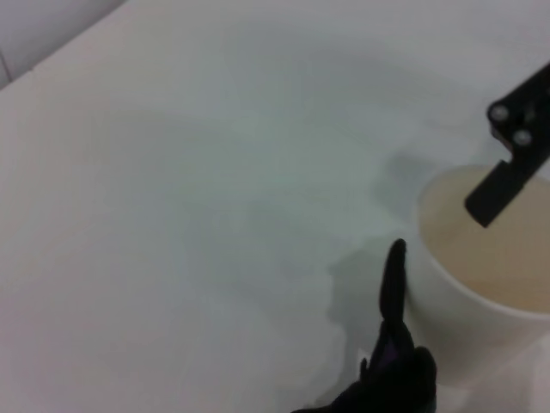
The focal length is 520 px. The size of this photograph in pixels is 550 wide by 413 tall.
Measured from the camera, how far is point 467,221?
0.213m

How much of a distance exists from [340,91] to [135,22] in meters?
0.174

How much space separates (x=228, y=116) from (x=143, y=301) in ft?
0.478

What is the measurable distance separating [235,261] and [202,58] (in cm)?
18.4

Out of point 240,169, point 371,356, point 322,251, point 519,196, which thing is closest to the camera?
point 519,196

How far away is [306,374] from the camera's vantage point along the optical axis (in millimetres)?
239

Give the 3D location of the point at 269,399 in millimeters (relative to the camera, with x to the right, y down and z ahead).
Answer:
(0, 84, 230)

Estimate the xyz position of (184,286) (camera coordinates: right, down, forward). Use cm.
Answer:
(-4.3, 3.9, 26.5)

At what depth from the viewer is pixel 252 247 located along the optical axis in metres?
0.282

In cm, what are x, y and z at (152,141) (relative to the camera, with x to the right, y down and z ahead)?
(-7.4, -4.2, 33.1)

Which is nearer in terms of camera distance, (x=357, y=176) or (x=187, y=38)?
(x=357, y=176)

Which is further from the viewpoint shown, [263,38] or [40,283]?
[263,38]

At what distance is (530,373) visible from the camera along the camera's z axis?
24.4 cm

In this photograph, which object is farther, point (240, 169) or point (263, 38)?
point (263, 38)

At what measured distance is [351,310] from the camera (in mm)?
261

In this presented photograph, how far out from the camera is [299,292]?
266 millimetres

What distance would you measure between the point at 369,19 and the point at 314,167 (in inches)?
7.18

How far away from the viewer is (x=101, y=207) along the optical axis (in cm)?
29.5

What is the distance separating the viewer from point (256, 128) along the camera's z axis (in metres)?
0.344

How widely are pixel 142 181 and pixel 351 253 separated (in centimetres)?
12.8

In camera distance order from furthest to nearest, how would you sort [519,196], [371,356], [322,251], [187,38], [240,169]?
[187,38], [240,169], [322,251], [371,356], [519,196]

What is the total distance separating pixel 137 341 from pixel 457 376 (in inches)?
5.63

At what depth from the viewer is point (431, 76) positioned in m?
0.391
